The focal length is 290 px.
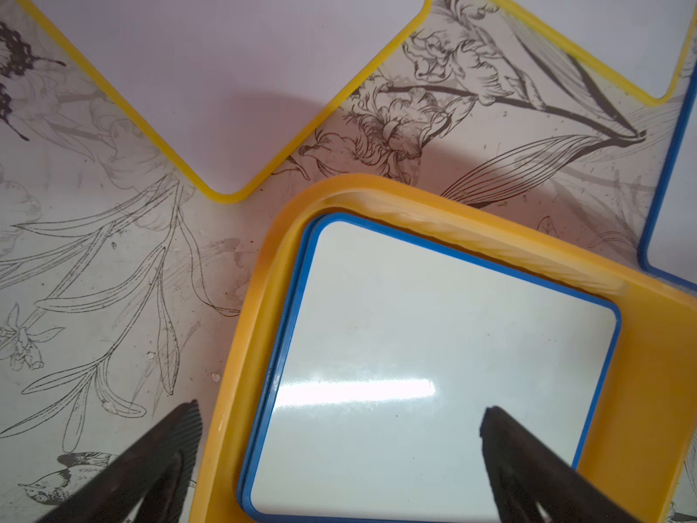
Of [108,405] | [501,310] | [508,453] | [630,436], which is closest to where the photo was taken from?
[508,453]

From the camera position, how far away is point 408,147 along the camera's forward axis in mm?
223

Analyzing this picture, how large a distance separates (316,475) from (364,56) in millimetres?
282

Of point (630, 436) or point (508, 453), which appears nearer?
point (508, 453)

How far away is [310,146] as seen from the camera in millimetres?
204

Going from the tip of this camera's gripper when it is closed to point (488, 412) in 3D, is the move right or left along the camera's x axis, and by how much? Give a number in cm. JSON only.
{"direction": "right", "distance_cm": 4.7}

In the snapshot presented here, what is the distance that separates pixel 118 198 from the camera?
0.177m

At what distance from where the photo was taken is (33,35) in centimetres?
15.4

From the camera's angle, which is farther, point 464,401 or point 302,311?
point 464,401

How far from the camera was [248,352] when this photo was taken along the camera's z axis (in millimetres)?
149

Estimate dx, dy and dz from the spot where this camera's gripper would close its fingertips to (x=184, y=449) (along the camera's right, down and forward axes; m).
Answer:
(-0.046, 0.003, -0.010)

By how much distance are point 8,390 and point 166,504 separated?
0.601 ft

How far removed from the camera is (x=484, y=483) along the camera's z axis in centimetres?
27.1

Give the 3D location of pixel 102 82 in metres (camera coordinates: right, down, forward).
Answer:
(-0.142, -0.097, 0.164)

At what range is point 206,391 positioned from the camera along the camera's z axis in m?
0.205

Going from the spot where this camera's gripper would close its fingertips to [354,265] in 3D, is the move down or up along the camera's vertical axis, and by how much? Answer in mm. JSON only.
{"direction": "up", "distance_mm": 46}

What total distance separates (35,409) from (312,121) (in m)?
0.245

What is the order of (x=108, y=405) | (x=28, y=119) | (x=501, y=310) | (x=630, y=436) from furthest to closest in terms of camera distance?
(x=630, y=436)
(x=501, y=310)
(x=108, y=405)
(x=28, y=119)

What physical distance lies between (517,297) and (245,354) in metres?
0.217

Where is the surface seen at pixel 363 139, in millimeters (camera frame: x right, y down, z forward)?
(11, -83, 213)

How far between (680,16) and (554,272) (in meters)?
0.266

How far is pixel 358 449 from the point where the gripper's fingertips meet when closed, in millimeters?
153

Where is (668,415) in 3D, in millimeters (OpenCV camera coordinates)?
(263, 118, 250)

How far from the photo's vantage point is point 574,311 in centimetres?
26.3

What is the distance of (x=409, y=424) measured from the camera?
0.771 feet

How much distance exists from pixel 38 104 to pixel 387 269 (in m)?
0.228
